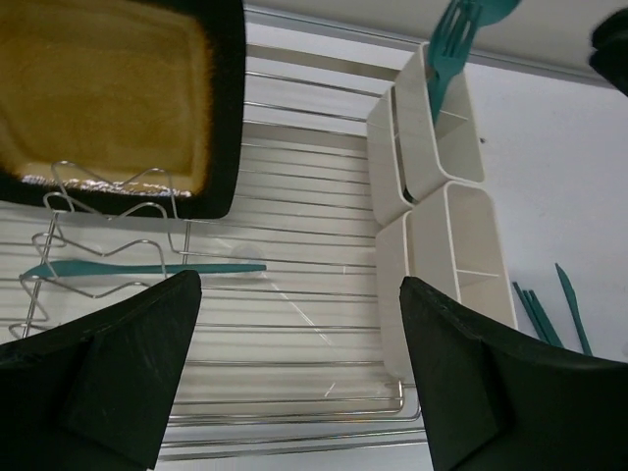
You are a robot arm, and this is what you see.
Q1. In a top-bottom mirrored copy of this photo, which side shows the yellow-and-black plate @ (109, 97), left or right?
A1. Left

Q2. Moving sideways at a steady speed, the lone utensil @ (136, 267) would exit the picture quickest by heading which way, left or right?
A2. Left

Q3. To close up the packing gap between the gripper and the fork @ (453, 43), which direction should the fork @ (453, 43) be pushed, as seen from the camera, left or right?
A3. Left

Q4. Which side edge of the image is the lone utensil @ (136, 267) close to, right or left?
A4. Left

